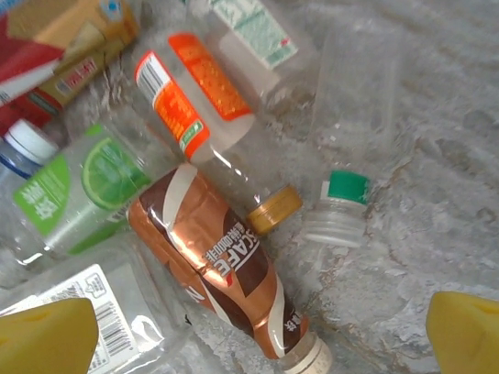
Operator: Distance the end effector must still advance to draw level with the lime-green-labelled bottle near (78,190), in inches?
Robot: 5 inches
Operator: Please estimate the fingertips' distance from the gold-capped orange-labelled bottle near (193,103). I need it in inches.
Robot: 7 inches
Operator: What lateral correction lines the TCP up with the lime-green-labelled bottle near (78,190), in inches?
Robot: left 5 inches
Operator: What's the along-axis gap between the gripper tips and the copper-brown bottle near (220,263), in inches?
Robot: 4 inches
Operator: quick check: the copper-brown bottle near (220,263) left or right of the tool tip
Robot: left
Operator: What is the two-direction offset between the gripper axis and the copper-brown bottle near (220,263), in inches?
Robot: left 1 inch / down 3 inches
